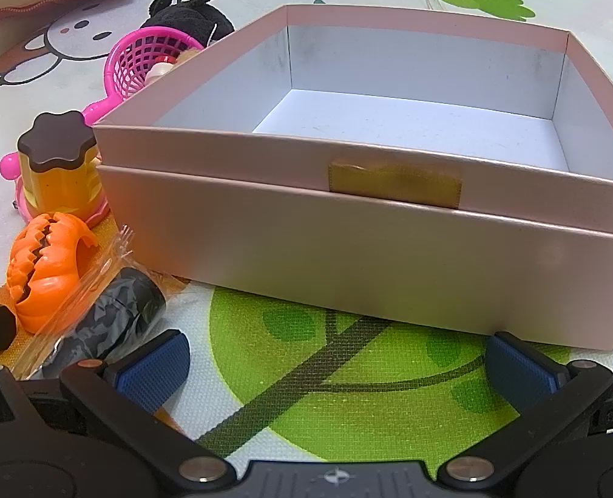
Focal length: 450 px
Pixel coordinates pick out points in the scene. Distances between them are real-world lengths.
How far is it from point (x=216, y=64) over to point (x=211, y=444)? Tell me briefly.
Just about 17.8 cm.
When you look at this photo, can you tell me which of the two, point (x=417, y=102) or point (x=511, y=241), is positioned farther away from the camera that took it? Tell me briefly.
Probably point (x=417, y=102).
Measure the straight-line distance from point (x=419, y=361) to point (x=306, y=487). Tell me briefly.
Somewhere around 9.5 cm.
